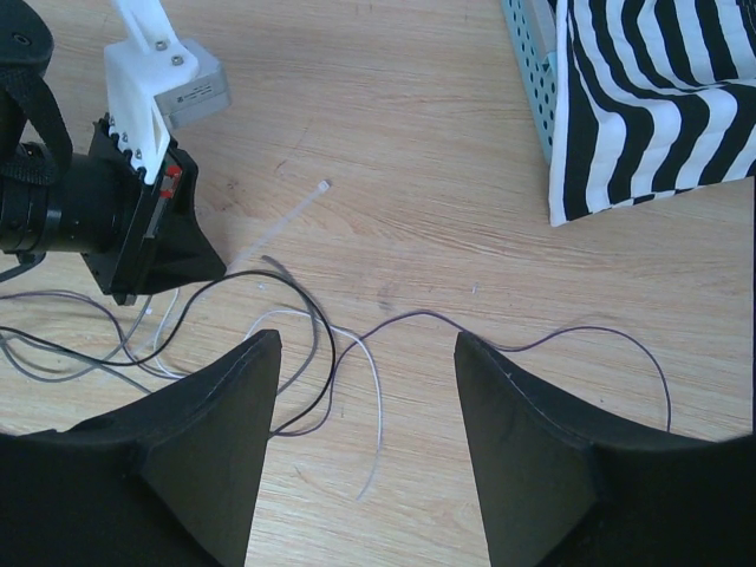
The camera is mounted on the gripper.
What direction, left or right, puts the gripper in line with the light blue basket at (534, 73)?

right

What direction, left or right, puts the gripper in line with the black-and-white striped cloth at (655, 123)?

right

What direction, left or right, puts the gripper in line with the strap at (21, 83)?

left

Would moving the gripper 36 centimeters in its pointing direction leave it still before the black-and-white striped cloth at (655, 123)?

nope

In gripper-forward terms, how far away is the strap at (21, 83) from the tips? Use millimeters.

about 101 millimeters

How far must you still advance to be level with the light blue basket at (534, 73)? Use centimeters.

about 29.5 centimeters

